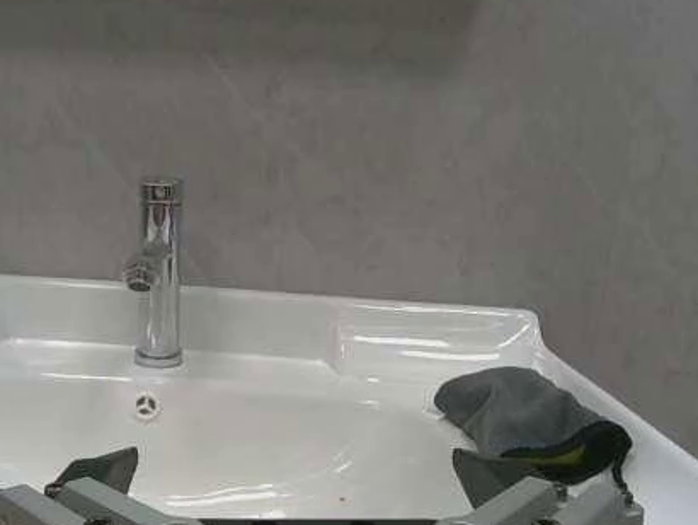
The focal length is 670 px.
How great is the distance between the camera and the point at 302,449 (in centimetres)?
62.5

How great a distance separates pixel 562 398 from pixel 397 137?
0.339 m

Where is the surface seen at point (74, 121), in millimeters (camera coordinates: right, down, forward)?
(-295, -152, 696)

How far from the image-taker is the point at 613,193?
768 mm

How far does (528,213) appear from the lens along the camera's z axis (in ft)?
2.499

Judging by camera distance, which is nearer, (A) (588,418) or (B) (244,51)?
(A) (588,418)

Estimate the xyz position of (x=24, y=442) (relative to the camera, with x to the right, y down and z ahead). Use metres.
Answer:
(-0.312, 0.173, 0.598)

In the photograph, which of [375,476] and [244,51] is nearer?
[375,476]

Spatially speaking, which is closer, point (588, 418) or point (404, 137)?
point (588, 418)

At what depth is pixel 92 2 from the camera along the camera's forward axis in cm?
68.1

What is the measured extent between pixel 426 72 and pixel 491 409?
0.372 m

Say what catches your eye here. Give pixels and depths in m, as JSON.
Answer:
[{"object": "dark towel", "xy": [525, 411], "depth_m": 0.510}]

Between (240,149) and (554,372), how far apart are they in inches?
15.39

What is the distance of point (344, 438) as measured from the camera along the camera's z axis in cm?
62.6

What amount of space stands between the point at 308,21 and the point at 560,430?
470 mm

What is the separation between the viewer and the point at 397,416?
0.617 metres

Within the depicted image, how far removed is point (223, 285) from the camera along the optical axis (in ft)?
2.424

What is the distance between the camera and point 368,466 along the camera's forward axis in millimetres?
604
